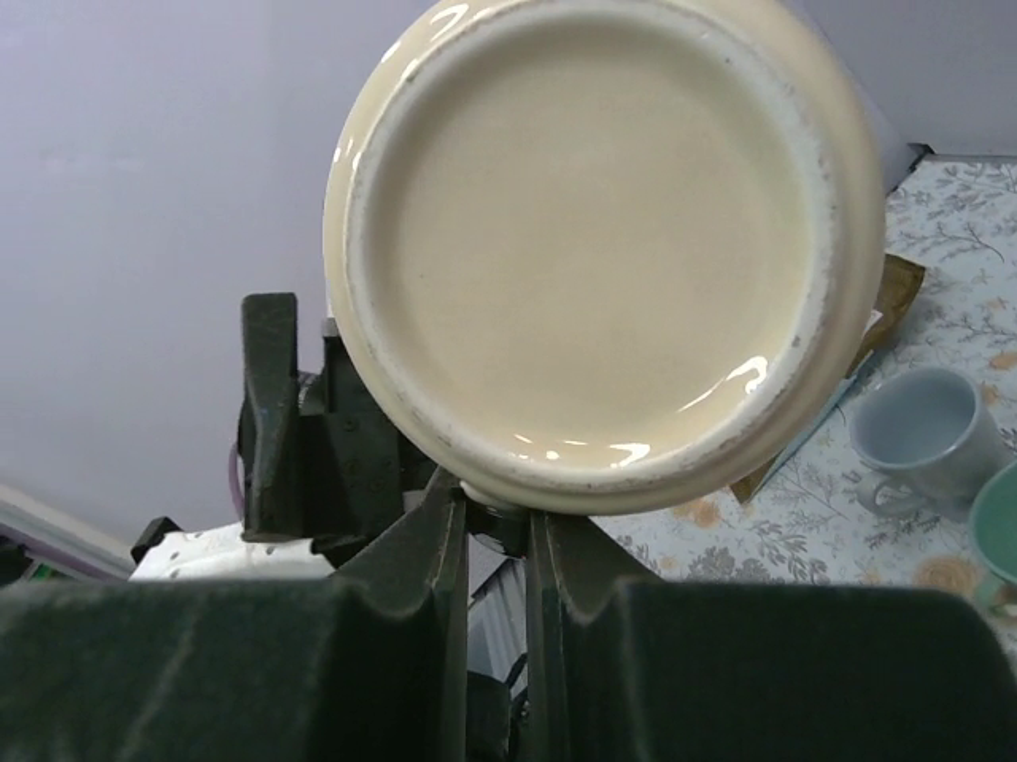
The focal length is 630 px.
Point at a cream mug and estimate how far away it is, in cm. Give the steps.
Pixel: (606, 207)
Opposite edges: (324, 257), (882, 257)
Size in pixels = 882 - 324 = 558 px
True size ≈ 8.3 cm
Depth = focal length × true size / size in pixels = 630 × 8.3 / 558 = 9.4 cm
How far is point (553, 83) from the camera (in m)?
0.09
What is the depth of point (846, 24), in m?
0.68
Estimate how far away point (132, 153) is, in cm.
63.6
